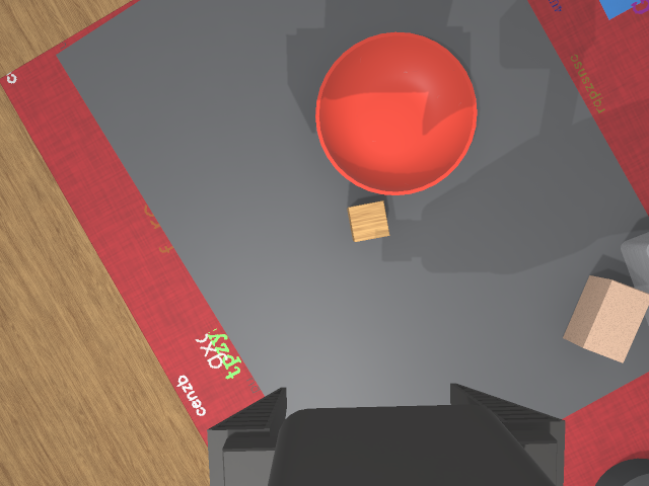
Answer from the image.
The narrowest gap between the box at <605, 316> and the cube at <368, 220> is 187 mm.
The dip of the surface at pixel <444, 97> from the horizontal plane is 39°.
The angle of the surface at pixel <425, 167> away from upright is 50°.
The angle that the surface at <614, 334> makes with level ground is 0°.
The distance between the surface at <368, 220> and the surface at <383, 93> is 117 mm.
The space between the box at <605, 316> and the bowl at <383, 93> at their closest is 161 mm.
